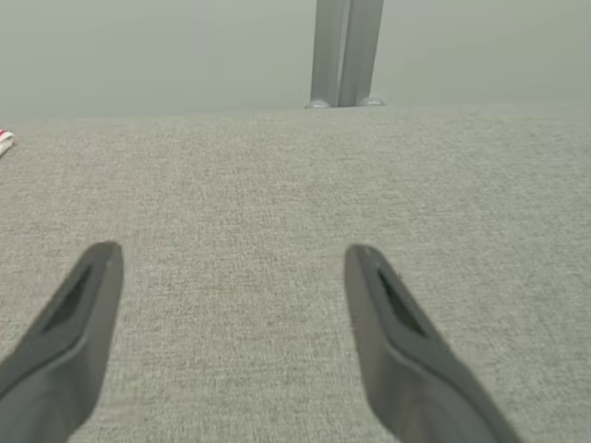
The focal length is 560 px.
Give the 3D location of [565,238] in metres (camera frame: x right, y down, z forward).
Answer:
(0.116, 0.007, 0.261)

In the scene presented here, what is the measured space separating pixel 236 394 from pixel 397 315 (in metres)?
0.105

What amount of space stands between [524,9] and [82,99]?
20.98 inches

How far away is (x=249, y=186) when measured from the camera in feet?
0.938

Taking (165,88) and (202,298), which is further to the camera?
(165,88)

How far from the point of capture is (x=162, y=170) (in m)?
0.299

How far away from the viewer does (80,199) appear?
0.882ft

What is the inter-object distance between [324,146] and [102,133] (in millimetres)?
140

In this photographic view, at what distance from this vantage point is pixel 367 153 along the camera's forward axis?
0.326 metres

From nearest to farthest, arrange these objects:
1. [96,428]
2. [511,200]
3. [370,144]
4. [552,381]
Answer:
[96,428], [552,381], [511,200], [370,144]

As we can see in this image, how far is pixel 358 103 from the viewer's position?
0.728 meters

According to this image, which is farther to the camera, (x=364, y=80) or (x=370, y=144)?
(x=364, y=80)

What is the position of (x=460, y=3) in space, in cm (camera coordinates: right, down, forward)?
(18.7, -25.1, 67.8)

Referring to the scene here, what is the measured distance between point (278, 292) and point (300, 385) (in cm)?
4.4

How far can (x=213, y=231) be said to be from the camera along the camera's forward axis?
0.825 ft

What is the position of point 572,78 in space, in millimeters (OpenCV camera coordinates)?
(346, -181, 760)

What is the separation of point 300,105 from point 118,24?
240 mm

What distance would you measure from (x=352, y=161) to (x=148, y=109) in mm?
428

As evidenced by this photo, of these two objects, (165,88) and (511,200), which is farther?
(165,88)

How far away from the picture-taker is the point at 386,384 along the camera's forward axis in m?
0.086

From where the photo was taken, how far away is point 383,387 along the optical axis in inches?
3.40

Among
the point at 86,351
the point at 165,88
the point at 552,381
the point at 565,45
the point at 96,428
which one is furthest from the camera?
the point at 565,45

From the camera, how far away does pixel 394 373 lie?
0.083 m
